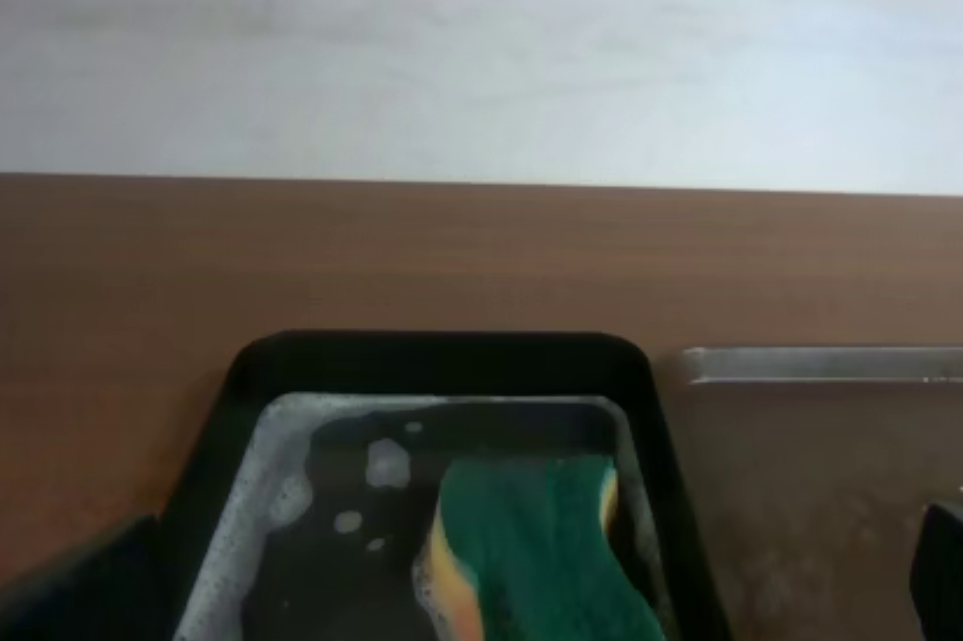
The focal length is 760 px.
The left/right gap between the gripper fingers and the sponge measures 0.1 cm right.
The forward offset of the sponge from the gripper's fingertips along the gripper's pointing direction is 9.6 cm.
In the gripper frame, the vertical correction needed to align with the sponge is 12.6 cm down.
